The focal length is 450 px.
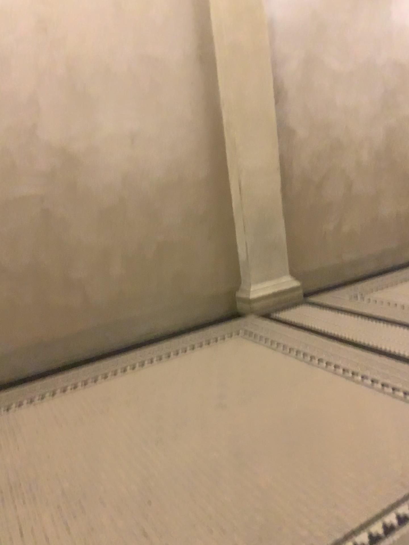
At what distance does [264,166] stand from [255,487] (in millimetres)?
3404

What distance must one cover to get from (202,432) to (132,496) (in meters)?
0.56

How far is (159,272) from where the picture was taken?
4480mm

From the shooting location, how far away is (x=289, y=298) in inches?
194

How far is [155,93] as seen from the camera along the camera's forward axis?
4242mm

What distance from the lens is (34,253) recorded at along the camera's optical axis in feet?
12.7

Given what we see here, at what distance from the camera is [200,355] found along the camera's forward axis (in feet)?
12.0

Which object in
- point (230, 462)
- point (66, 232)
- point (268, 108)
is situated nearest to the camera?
point (230, 462)

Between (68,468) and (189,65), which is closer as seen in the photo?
(68,468)

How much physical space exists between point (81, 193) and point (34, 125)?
0.67 m

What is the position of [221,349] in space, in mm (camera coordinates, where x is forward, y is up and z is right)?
(3727, -682, 149)

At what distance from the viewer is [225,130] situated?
179 inches

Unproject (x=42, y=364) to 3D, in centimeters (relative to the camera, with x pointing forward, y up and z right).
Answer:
(394, -85, -140)

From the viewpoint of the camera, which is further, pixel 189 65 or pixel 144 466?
pixel 189 65

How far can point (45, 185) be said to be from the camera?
3842mm

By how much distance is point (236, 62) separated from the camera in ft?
14.5

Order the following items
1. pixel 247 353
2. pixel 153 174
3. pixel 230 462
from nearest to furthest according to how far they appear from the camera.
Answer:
1. pixel 230 462
2. pixel 247 353
3. pixel 153 174

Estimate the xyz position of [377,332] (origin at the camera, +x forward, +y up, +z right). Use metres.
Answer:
(3.62, -0.53, 1.39)

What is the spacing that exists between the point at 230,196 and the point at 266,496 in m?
3.27

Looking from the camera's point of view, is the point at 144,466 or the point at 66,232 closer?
the point at 144,466

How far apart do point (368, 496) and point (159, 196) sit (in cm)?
320

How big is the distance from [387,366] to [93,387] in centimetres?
206

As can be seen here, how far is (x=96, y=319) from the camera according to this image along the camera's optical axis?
4215 millimetres
